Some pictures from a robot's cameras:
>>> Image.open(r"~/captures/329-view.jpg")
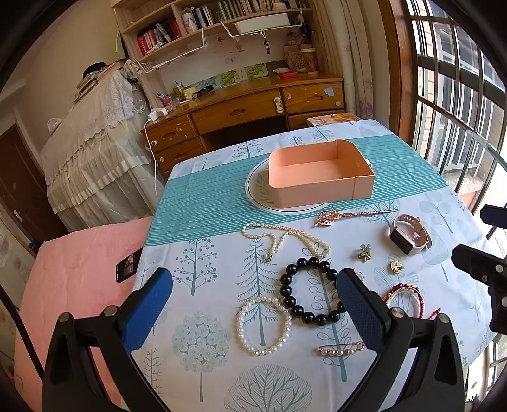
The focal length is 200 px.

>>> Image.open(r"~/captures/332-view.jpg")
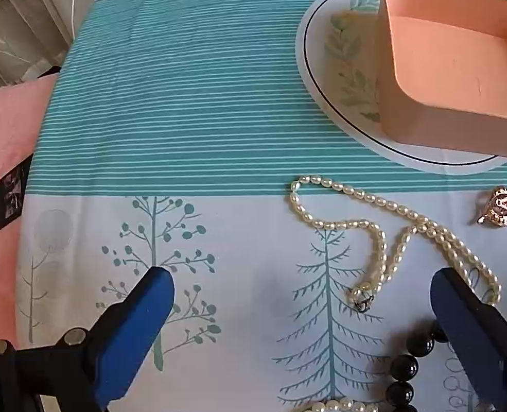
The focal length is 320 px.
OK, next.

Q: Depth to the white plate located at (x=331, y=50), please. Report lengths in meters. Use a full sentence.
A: From the lens, the white plate located at (x=331, y=50) is about 0.208 m away.
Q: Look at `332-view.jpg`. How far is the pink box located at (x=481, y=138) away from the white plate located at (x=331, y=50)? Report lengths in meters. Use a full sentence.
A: The white plate located at (x=331, y=50) lies at a distance from the pink box located at (x=481, y=138) of about 0.124 m.
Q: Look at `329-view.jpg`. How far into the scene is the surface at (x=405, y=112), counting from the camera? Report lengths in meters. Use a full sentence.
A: From the lens, the surface at (x=405, y=112) is about 0.581 m away.
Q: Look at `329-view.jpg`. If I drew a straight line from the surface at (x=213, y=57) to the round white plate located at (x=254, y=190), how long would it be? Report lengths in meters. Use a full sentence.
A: Going straight from the surface at (x=213, y=57) to the round white plate located at (x=254, y=190) covers 1.338 m.
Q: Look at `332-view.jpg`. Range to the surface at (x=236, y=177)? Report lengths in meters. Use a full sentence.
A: Measured from the camera, the surface at (x=236, y=177) is 0.191 m away.
